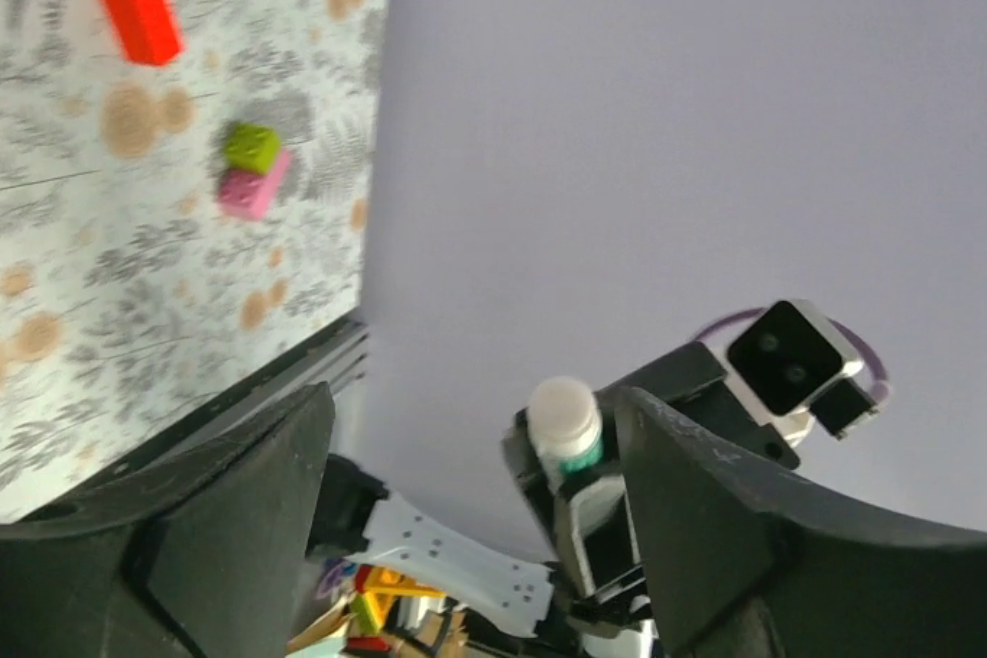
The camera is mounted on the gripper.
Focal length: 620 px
### distance left right from fingers to the red block at (136, 39)? A rough figure will do. Spell it out.
one hundred ninety-seven millimetres to the left

### Project the fingertip-to-green brick at (252, 148) vector onto the approach axis: how long is it? A rough figure will do. Spell it out.
three hundred twenty-four millimetres

### In the left-right direction, how far is the pink brick at (247, 188) from the fingers? A rough figure will do. Spell it out.
one hundred seventy-eight millimetres to the left

